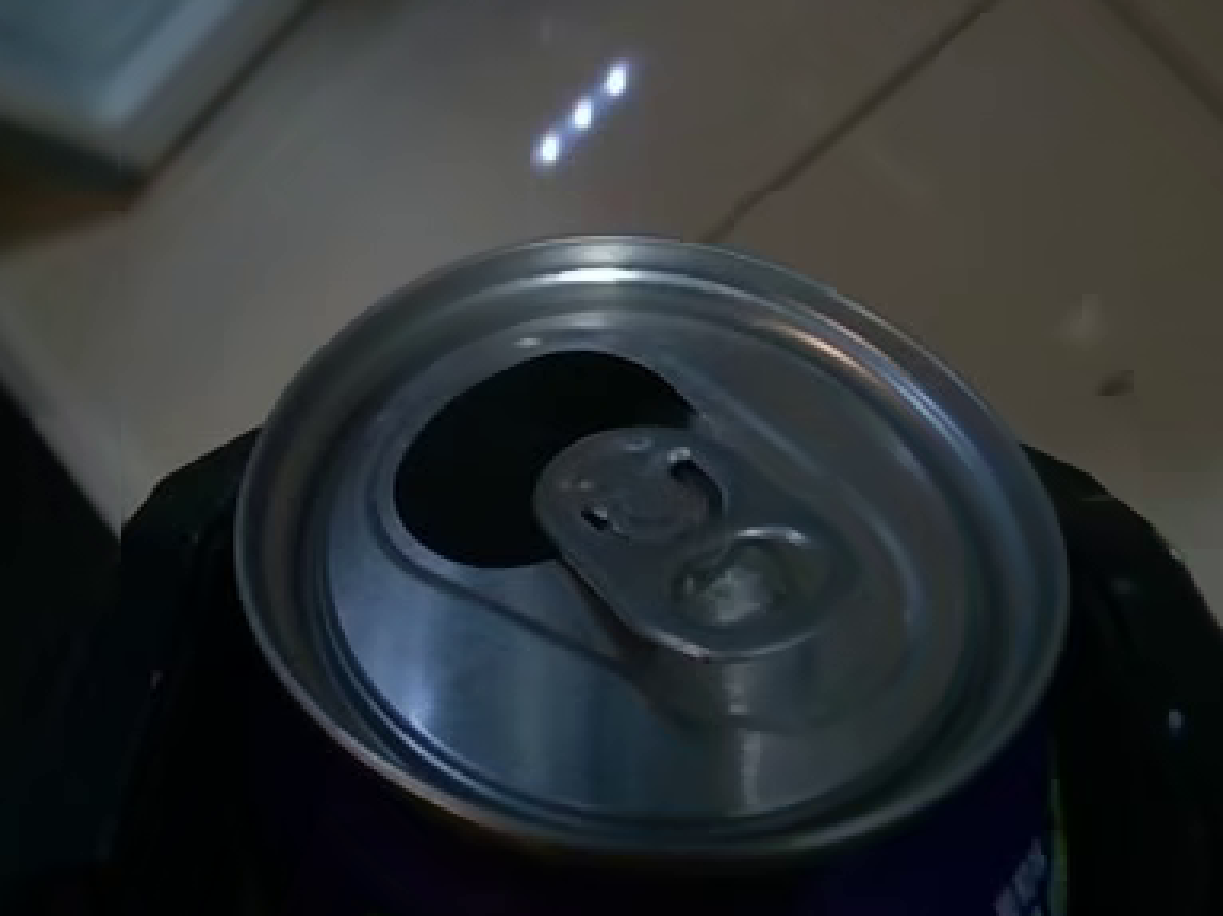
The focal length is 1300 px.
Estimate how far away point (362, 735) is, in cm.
6.5
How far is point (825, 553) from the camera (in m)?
0.07
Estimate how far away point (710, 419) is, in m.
0.08
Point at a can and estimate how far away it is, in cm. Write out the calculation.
Position in the image: (653, 585)
Opposite edges: (273, 675), (1052, 675)
Span in pixels = 1052 − 273 = 779 px
True span ≈ 4.1 cm
Distance from the camera = focal length × true span ÷ span in pixels = 1300 × 4.1 ÷ 779 = 6.8 cm
